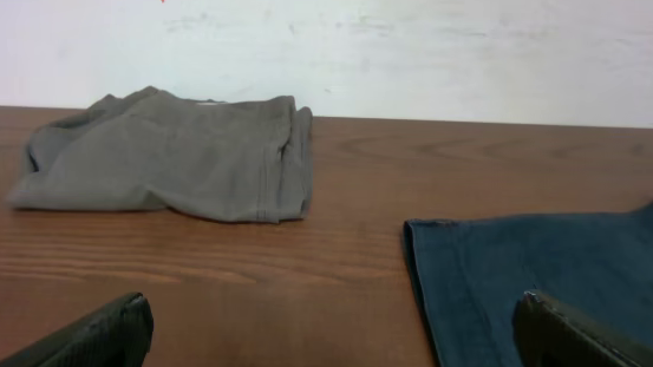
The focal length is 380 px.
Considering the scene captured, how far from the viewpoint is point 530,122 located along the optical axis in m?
0.621

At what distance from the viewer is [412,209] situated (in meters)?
0.415

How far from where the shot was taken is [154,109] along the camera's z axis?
501mm

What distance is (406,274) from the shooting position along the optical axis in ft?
1.103

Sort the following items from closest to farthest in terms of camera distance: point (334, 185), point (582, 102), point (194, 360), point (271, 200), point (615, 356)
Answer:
point (615, 356) → point (194, 360) → point (271, 200) → point (334, 185) → point (582, 102)

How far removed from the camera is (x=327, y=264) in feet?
1.118

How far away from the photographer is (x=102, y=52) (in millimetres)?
546

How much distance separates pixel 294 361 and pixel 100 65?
1.689ft

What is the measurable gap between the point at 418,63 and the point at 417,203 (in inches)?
9.70

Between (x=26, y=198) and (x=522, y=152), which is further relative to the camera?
(x=522, y=152)

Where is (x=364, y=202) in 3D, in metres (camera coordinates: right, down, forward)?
(0.042, 0.020, 0.421)

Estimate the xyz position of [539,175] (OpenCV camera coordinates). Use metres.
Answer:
(0.277, -0.011, 0.490)

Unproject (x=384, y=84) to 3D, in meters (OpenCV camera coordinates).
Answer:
(0.088, -0.151, 0.579)

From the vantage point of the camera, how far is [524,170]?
50.0 centimetres

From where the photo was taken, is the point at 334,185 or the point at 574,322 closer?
the point at 574,322

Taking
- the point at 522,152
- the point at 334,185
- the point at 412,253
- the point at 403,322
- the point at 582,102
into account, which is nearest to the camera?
the point at 403,322

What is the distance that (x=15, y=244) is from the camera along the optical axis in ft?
1.121

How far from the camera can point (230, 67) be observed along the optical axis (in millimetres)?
561

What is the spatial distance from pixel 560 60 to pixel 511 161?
0.190 m

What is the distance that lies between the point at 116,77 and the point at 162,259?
0.361 m

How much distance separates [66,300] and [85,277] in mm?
22

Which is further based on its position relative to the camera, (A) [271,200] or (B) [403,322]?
(A) [271,200]

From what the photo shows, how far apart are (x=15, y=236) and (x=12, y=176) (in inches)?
4.63
